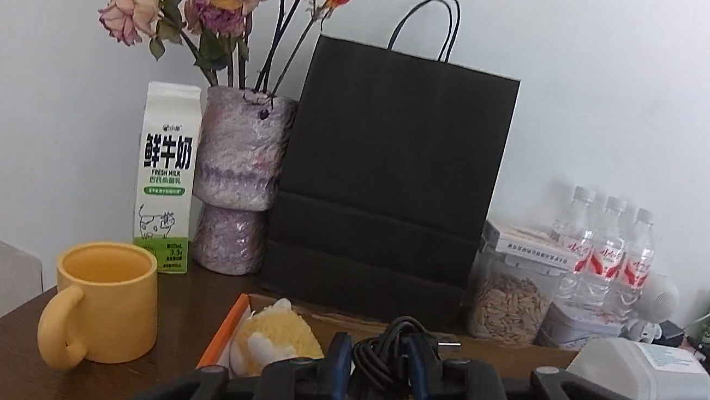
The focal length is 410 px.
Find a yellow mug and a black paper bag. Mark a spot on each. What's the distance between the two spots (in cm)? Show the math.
Yellow mug: pixel (105, 311), depth ≈ 26.4 cm
Black paper bag: pixel (388, 194), depth ≈ 48.6 cm
Offset across the image ≈ 25.2 cm
Depth offset = 48.6 − 26.4 = 22.2 cm
Straight-line distance = √(offset across the image² + depth offset²) = √(25.2² + 22.2²) = 33.6 cm
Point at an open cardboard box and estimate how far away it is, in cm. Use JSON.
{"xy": [230, 333], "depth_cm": 26.9}
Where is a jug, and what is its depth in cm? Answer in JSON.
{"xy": [650, 371], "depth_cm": 13.5}
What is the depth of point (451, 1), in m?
0.517
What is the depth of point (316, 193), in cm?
49.0
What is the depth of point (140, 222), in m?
0.432
